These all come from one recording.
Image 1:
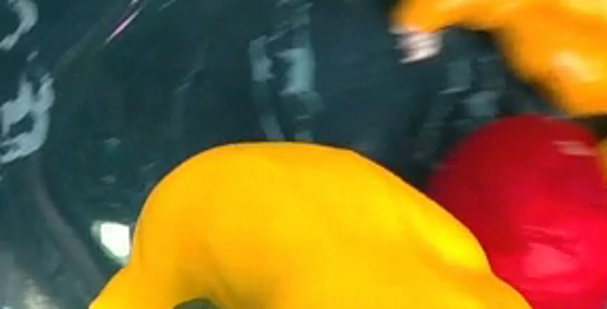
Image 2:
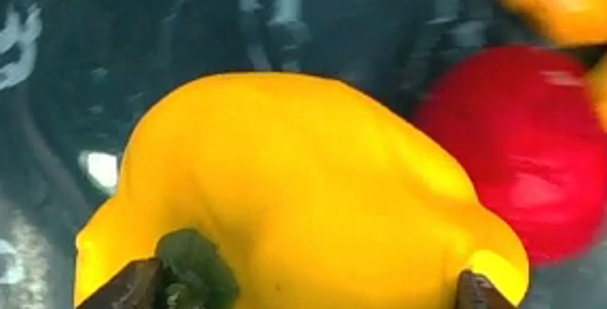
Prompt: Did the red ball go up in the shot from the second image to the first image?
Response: No

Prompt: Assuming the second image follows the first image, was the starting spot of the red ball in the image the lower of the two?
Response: Yes

